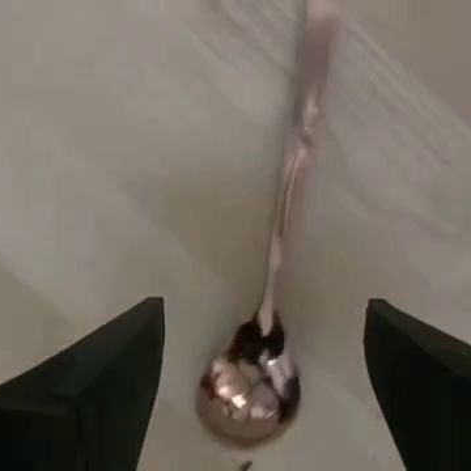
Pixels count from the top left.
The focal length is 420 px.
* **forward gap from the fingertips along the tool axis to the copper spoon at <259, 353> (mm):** 33
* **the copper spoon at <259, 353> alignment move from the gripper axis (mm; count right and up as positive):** [3, -38]
